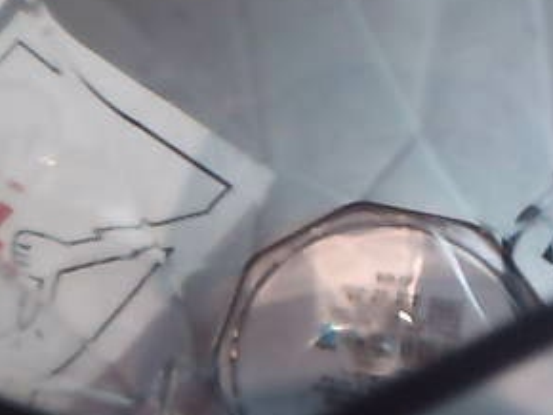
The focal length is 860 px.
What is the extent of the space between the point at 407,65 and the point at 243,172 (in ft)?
0.133

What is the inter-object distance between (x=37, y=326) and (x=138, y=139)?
47 mm

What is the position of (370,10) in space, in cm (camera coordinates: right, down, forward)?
(2.1, -4.3, 19.4)

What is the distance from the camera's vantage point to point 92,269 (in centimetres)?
18.1

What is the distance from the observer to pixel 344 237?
0.562 ft

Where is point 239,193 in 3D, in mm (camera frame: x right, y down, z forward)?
(-8, -3, 181)

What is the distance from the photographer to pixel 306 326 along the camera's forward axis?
0.165 metres

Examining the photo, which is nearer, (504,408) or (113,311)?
(504,408)

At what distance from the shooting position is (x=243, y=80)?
0.194 m

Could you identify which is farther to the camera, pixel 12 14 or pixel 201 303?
pixel 12 14

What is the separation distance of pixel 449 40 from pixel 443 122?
0.020 meters

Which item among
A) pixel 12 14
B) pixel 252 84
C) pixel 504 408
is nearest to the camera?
pixel 504 408

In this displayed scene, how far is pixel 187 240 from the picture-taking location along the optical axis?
179 millimetres

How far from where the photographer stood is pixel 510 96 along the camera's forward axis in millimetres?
177

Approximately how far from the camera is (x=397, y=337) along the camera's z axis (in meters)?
0.160

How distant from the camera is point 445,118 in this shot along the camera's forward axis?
0.178 metres

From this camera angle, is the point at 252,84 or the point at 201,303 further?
the point at 252,84

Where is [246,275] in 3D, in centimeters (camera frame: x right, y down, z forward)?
(-0.6, 1.3, 17.2)

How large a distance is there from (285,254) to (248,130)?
0.031 metres

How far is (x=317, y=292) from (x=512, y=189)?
4.0 centimetres

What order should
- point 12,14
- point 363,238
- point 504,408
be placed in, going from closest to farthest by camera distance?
point 504,408 → point 363,238 → point 12,14

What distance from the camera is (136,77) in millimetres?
202

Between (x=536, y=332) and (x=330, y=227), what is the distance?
0.041 m
